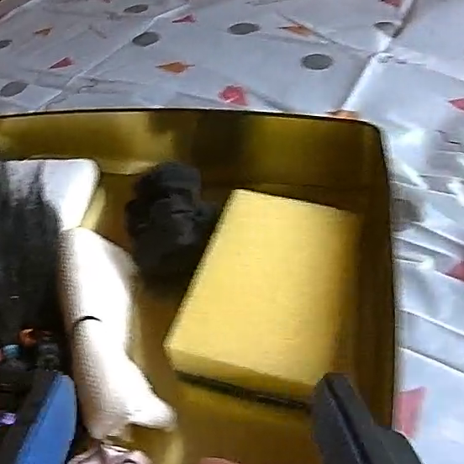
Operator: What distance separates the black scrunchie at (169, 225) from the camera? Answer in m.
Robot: around 0.257 metres
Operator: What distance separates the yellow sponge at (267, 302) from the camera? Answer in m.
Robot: around 0.226 metres
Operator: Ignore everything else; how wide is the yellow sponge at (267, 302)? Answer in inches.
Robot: around 2.8 inches
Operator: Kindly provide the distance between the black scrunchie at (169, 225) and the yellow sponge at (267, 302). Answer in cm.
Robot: around 6.4 centimetres
